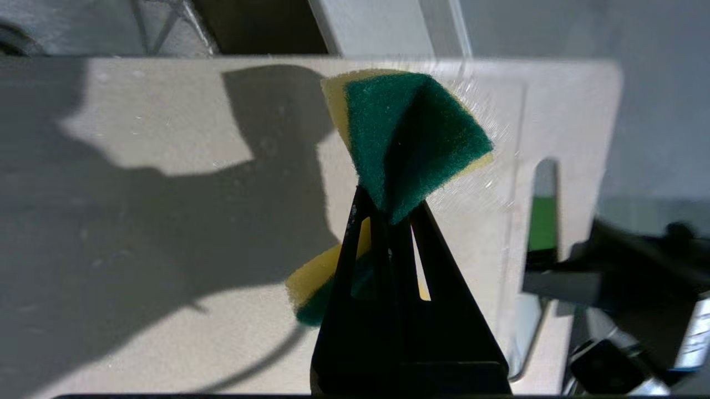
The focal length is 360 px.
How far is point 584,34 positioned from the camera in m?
0.381

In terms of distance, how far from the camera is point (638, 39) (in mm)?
358

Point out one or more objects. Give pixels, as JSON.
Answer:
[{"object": "pinched sponge", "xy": [405, 138]}]

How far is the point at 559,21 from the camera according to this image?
0.387m

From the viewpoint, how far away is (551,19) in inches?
15.36

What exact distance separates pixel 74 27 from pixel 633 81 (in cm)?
62.0

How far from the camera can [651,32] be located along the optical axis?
350 millimetres

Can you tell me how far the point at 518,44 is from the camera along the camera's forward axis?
1.386 ft

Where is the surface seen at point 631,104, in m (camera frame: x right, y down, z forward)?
(0.302, -0.111, 0.390)

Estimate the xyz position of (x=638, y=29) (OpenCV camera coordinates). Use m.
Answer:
(0.280, -0.175, 0.354)

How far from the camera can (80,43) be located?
1.352ft

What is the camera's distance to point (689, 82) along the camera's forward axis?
35.3cm

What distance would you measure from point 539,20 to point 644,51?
10.6 centimetres

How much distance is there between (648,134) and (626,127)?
2.3cm
